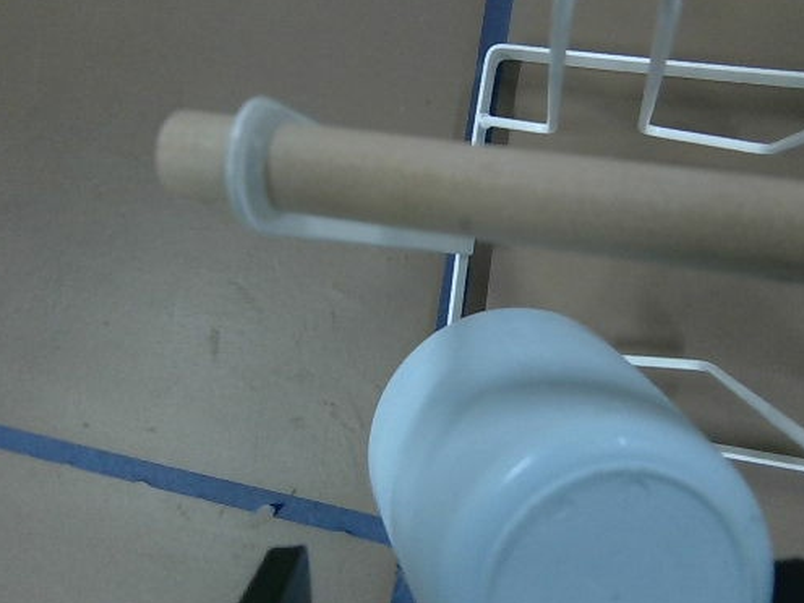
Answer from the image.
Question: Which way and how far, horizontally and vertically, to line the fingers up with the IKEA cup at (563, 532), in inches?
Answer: 0.0 inches to the right, 1.0 inches up

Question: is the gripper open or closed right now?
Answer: the gripper looks open, with its dark fingertips spread wide apart.

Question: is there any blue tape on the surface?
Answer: yes, there is

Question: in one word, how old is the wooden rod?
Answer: can't tell

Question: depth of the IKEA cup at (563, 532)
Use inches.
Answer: 4.5 inches

